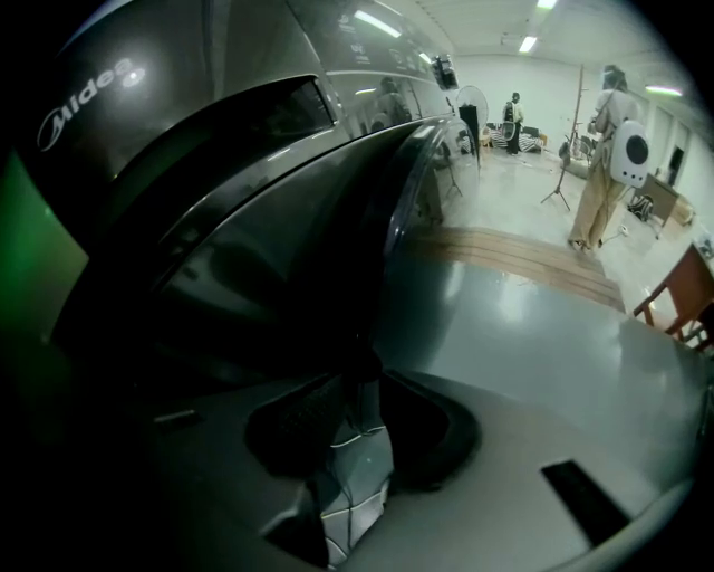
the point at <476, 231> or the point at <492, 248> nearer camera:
the point at <492, 248>
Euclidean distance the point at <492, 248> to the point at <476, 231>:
24.0 centimeters
